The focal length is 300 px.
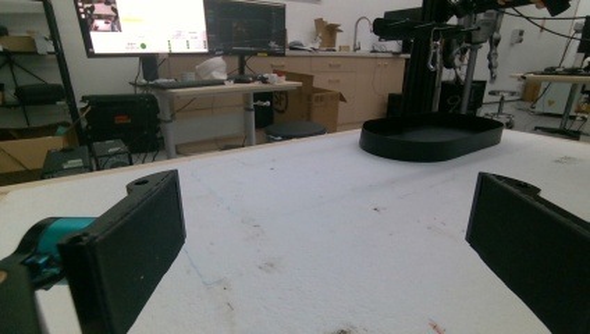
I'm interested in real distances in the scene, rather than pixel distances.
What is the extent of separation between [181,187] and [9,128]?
2.550 metres

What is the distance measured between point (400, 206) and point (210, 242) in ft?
0.637

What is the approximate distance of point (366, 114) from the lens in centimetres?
299.5

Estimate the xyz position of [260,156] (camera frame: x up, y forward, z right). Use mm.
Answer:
(17, 491, -56)

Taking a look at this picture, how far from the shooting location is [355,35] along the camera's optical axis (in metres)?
2.929

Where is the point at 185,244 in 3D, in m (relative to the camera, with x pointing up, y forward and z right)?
(-0.062, 0.241, -0.088)

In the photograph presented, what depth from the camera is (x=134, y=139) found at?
2009 mm

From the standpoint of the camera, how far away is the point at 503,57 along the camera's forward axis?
10.324 ft

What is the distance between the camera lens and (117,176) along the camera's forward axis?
39.0 centimetres

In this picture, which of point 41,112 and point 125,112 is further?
point 41,112

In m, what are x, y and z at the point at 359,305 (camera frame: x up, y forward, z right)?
(-0.084, 0.182, 0.039)

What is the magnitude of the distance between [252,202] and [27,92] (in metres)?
2.809

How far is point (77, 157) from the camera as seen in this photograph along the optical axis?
4.520 ft

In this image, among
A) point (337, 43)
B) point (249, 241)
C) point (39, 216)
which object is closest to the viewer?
point (249, 241)

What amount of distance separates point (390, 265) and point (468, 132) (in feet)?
1.553

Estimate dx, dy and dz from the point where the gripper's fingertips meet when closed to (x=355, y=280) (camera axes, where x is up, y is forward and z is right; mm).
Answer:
(-69, 90, 31)

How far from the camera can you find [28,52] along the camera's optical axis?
2182mm

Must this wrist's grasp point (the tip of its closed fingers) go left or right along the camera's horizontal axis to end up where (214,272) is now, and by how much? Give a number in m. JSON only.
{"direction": "left", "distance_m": 0.065}

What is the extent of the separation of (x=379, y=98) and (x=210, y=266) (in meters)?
3.039

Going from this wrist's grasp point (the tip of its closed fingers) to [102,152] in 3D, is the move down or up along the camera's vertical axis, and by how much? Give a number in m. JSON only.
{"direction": "up", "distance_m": 0.075}

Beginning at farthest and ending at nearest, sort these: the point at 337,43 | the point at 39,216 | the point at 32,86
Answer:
1. the point at 337,43
2. the point at 32,86
3. the point at 39,216

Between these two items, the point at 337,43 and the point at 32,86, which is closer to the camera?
the point at 32,86

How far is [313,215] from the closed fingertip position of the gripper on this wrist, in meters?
0.187

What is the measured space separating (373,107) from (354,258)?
295.8 centimetres

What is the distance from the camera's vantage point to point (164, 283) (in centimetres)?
19.6

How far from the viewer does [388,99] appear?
3.079 meters

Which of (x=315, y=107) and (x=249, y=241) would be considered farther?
(x=315, y=107)
